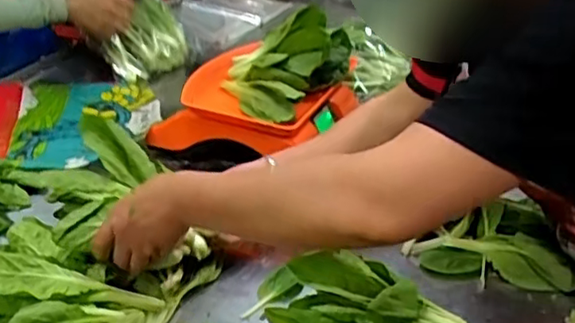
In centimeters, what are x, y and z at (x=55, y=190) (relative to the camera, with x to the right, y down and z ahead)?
(-28.5, 3.6, 76.1)

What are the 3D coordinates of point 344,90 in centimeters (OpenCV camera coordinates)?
(9.3, -11.5, 100.4)

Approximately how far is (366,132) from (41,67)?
29.38 inches

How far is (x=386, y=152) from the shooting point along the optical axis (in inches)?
19.71

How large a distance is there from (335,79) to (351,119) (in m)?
0.076

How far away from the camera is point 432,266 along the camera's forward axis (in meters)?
0.803

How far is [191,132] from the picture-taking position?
0.959 metres

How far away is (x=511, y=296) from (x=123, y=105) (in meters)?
0.771

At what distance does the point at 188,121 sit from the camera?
3.097 ft

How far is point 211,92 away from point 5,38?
19.57 inches

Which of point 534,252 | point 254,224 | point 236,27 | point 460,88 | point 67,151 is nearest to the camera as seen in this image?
point 460,88

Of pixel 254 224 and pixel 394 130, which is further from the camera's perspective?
pixel 394 130

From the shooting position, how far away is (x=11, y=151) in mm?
1007

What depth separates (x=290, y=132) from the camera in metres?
0.881

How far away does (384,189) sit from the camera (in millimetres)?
497

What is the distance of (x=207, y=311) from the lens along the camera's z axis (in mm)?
725

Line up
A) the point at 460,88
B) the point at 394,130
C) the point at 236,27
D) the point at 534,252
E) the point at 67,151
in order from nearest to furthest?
1. the point at 460,88
2. the point at 534,252
3. the point at 394,130
4. the point at 67,151
5. the point at 236,27

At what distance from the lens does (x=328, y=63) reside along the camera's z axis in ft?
3.094

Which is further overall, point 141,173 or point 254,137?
point 254,137

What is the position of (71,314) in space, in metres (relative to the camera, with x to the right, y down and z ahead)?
(-0.212, 0.151, 0.608)

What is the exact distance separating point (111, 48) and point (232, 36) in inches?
20.42

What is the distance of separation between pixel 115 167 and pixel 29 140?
1.134 feet

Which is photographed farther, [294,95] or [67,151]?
[67,151]
